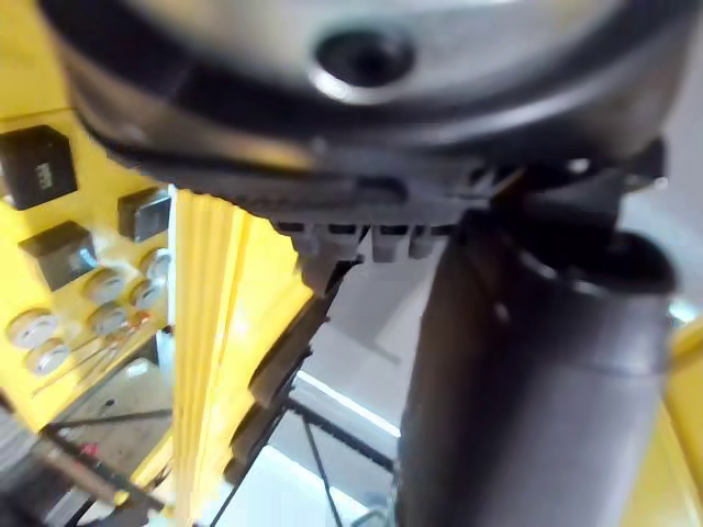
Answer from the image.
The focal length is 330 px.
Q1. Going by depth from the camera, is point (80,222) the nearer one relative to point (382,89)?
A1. no

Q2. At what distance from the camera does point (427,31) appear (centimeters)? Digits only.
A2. 3.8

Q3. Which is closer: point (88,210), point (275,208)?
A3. point (275,208)

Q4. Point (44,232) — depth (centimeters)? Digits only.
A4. 63.6

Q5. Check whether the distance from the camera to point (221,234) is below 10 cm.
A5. no

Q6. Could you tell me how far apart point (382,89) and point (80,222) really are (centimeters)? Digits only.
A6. 90.3

